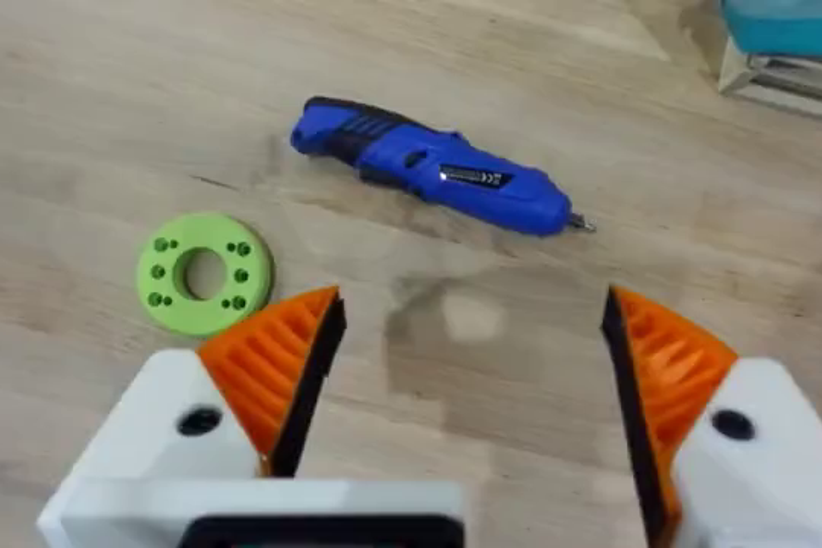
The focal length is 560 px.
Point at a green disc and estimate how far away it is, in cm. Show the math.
Pixel: (195, 317)
Edge pixels: (137, 274), (270, 274)
Apparent size = 270 - 137 = 133 px
Physical size: about 9.1 cm
Depth = focal length * physical size / apparent size = 560 * 9.1 / 133 = 38.3 cm
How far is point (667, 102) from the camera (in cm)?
43.7
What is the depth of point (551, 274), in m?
0.424
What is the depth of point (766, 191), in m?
0.435
